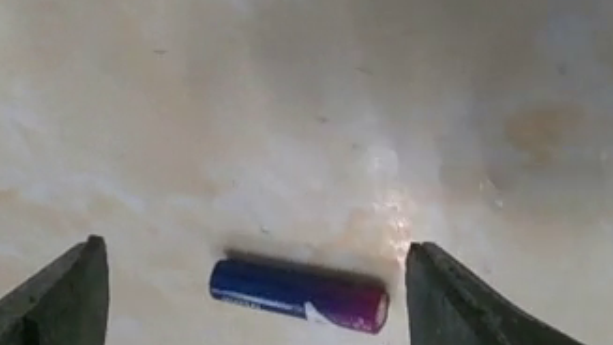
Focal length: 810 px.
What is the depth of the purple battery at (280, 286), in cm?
20.0
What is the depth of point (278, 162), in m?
0.17
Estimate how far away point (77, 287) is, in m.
0.12
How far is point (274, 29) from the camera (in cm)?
15.1
